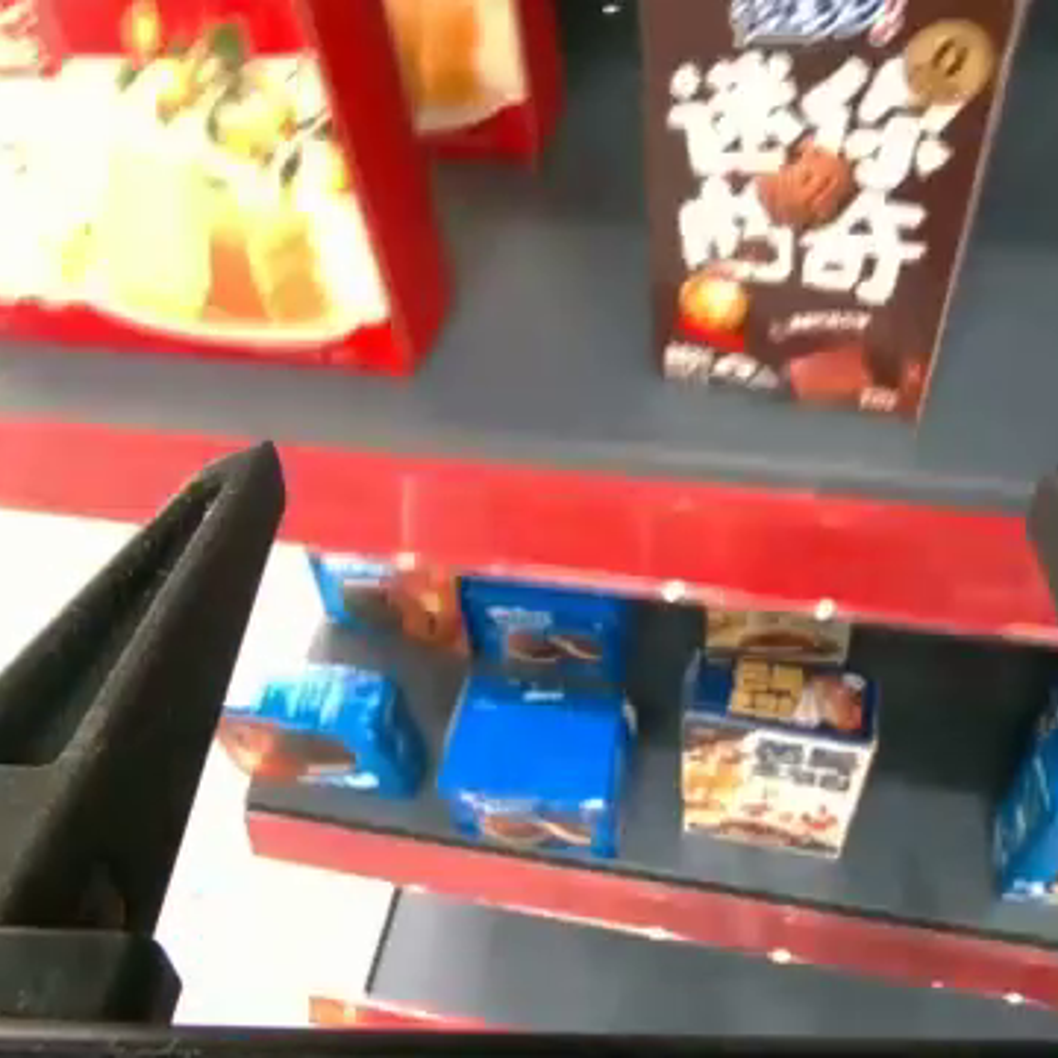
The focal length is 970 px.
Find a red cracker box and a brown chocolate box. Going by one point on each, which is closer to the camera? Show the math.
Red cracker box: pixel (151, 177), depth ~ 29.1 cm
Brown chocolate box: pixel (824, 101), depth ~ 23.4 cm
Compare the depths: 23.4 < 29.1
Closer to the camera: brown chocolate box
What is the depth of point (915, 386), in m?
0.29
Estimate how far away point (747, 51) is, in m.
0.23
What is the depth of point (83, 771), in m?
0.08
